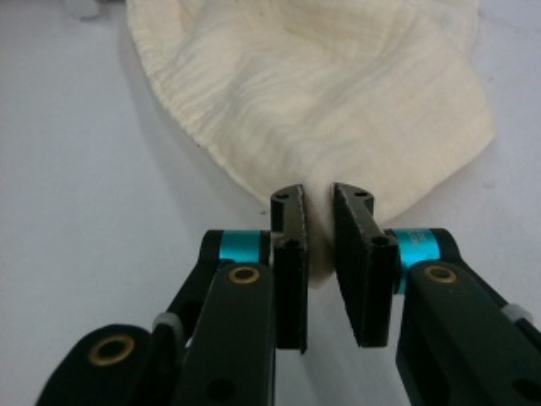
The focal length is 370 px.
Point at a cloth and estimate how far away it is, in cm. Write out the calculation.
Location: (328, 93)
Endpoints: (195, 141), (489, 141)
Span in pixels = 489 - 195 = 294 px
Actual span ~ 11.9 cm
Depth = focal length * actual span / span in pixels = 370 * 11.9 / 294 = 15.0 cm
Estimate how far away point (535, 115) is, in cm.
14.9
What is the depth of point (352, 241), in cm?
8.5
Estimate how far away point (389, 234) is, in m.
0.082
